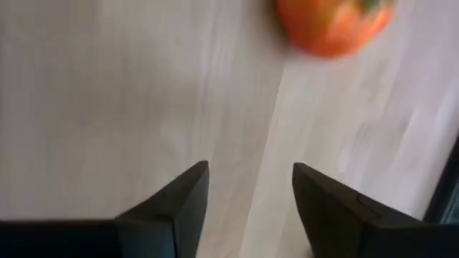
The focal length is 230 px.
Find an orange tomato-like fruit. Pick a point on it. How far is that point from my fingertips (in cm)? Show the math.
Where the fingertips would meet: at (254, 169), depth ~ 10.9 cm
Orange tomato-like fruit: at (330, 26), depth ~ 14.3 cm
Ahead = object depth - fingertip depth = 14.3 - 10.9 = 3.4 cm
Right of the fingertips ~ 5.1 cm
Down from the fingertips ~ -8.3 cm
Straight-line distance = sqrt(ahead**2 + right**2 + down**2) = sqrt(3.4**2 + 5.1**2 + (-8.3)**2) = 10.3 cm
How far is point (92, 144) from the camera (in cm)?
16.0
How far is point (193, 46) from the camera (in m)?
0.17
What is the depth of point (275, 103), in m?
0.20
